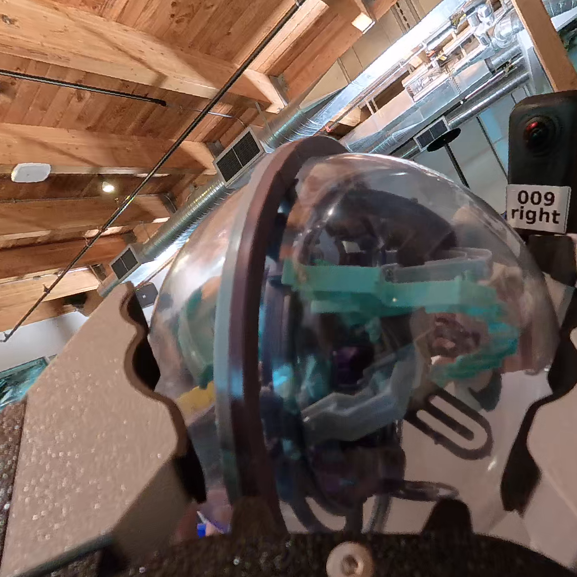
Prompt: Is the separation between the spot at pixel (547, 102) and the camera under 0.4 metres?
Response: Yes.

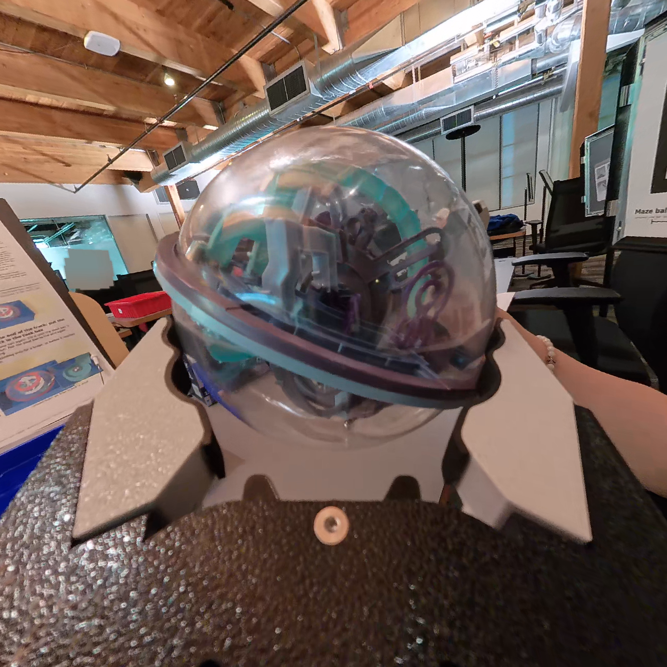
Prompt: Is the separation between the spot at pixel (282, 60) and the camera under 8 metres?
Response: Yes.

